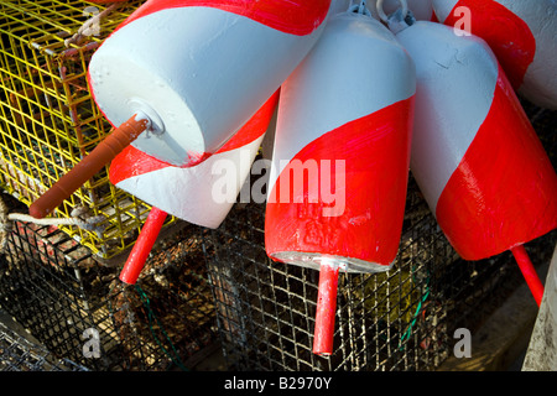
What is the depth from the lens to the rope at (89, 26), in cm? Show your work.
Edges: (64, 45), (121, 0)
Real span parallel to the image plane ≈ 11.9 cm
Apparent span = √((121 - 64)² + (45 - 0)²) = 73 px
Focal length ≈ 620 px
Distance = focal length · real span / apparent span = 620 · 11.9 / 73 = 101.1 cm
